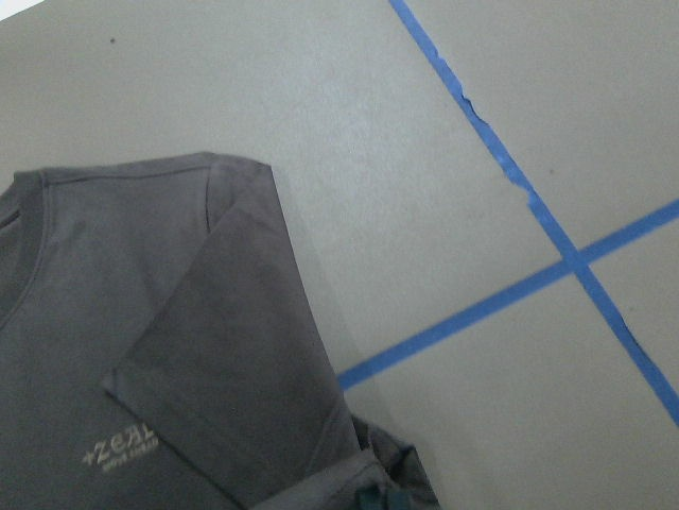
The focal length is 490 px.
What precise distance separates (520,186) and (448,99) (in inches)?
3.23

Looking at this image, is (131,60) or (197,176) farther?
(131,60)

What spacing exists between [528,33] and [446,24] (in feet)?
0.198

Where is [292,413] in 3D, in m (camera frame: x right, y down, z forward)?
(-0.028, 0.092, 0.281)

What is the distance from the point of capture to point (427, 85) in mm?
353

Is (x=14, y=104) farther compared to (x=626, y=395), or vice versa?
(x=14, y=104)

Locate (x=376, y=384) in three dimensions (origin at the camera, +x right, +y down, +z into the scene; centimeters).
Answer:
(2.1, 7.6, 28.7)

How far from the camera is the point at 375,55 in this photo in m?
0.367

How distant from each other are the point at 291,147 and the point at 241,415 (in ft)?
0.599

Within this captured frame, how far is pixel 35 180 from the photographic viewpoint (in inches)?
14.18

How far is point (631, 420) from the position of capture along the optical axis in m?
0.266

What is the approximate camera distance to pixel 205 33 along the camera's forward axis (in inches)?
15.45

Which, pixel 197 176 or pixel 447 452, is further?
pixel 197 176

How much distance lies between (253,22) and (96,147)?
0.510ft

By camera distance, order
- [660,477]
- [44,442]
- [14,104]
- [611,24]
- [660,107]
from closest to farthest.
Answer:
1. [660,477]
2. [44,442]
3. [660,107]
4. [611,24]
5. [14,104]

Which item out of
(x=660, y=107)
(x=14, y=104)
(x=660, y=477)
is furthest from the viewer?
(x=14, y=104)

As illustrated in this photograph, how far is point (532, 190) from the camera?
317 mm

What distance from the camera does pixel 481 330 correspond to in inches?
11.46

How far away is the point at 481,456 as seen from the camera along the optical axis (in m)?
0.269

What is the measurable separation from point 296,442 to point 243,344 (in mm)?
65

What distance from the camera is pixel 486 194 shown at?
32.0 centimetres

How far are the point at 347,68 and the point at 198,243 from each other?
6.66 inches

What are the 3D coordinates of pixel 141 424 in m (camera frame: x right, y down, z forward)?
(-0.118, 0.102, 0.291)
